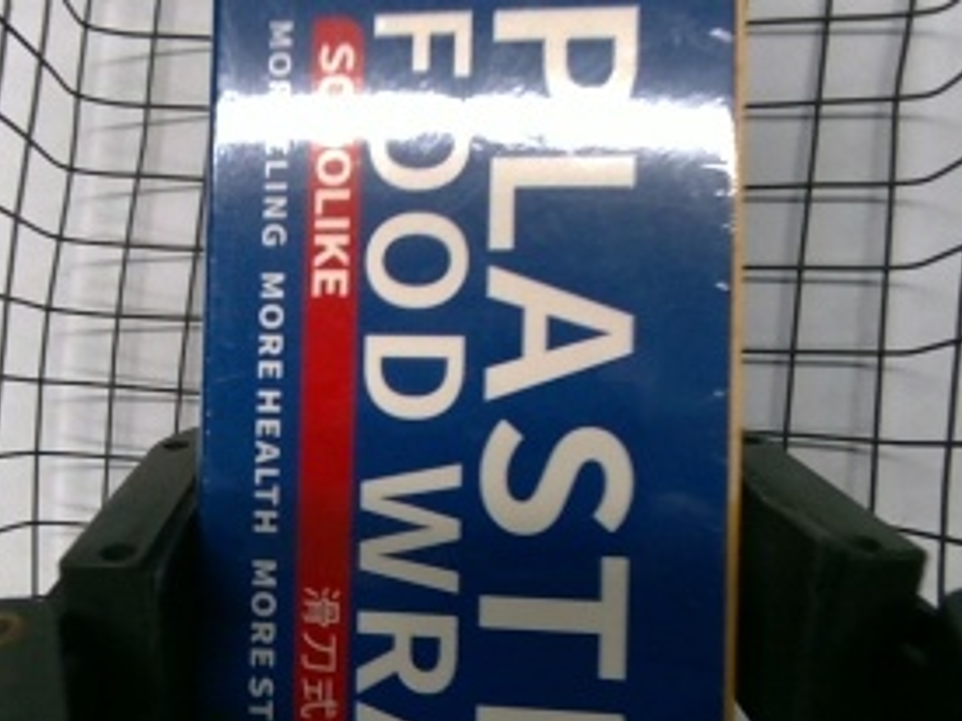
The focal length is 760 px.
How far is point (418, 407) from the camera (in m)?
0.07
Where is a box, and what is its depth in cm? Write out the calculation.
Position in the image: (474, 435)
Edge pixels: (204, 418), (729, 421)
Span in the image = sqrt((729 - 204)^2 + (421 - 418)^2) = 525 px
Actual span ≈ 4.6 cm
Depth = focal length * actual span / span in the image = 760 * 4.6 / 525 = 6.7 cm
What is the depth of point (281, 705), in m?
0.07
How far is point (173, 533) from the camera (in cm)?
7.0
